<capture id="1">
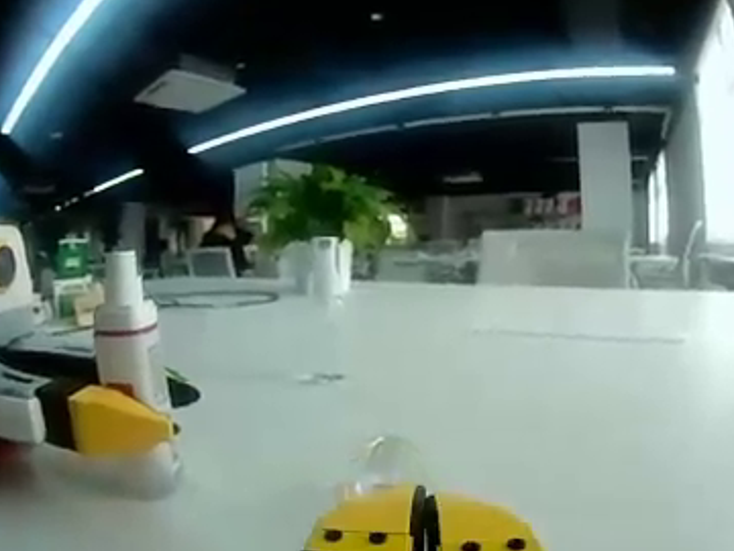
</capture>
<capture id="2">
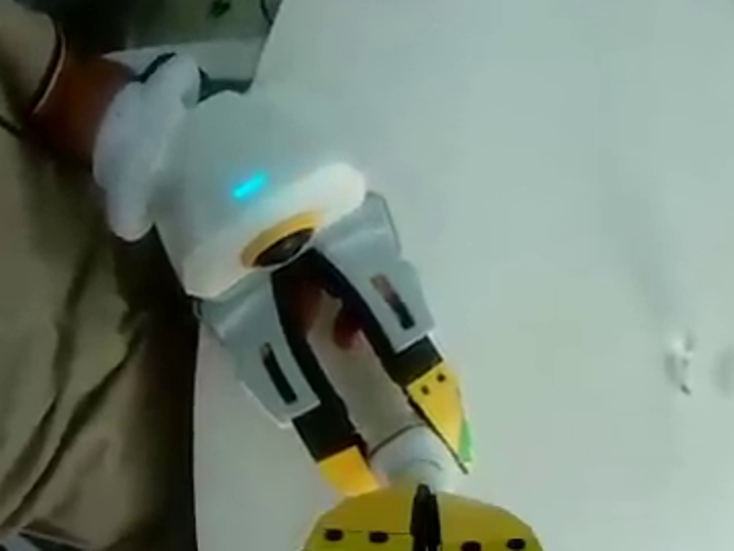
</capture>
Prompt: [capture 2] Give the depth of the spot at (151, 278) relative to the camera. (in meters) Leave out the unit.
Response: 0.28

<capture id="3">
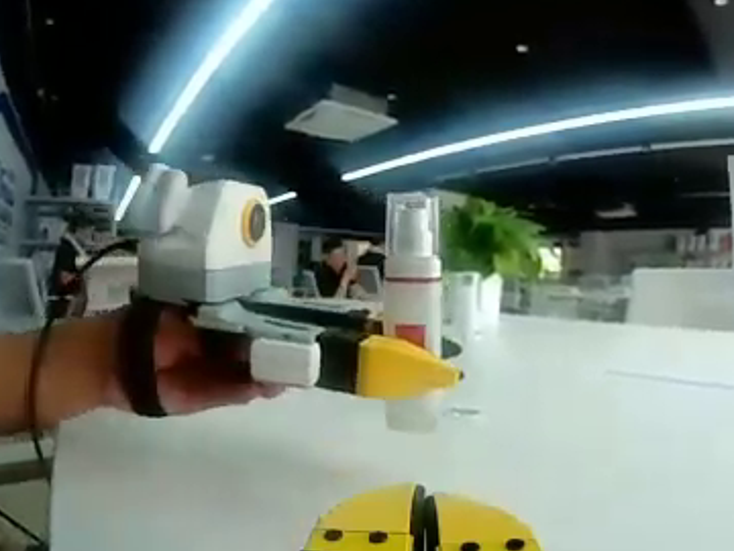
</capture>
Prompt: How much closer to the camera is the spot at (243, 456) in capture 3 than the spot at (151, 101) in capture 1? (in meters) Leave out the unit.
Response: 3.37

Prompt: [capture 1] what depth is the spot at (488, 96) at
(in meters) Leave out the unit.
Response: 4.17

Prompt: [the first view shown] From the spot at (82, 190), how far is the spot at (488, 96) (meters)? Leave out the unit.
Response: 5.05

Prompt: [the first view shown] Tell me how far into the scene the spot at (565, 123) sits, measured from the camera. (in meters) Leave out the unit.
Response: 4.80

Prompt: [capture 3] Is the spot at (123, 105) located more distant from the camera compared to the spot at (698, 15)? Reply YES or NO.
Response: YES

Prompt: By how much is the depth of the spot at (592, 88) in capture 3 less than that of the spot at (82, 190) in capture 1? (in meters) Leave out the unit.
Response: 1.64

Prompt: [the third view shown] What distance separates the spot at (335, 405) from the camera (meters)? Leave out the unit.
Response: 0.38

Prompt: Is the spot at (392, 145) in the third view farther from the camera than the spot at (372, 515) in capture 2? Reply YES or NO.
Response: YES

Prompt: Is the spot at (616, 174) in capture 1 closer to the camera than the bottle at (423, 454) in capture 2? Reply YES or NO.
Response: NO

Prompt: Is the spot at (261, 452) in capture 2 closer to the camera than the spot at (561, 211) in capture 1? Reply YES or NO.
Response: YES

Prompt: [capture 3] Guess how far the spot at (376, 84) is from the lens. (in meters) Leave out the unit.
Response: 3.52

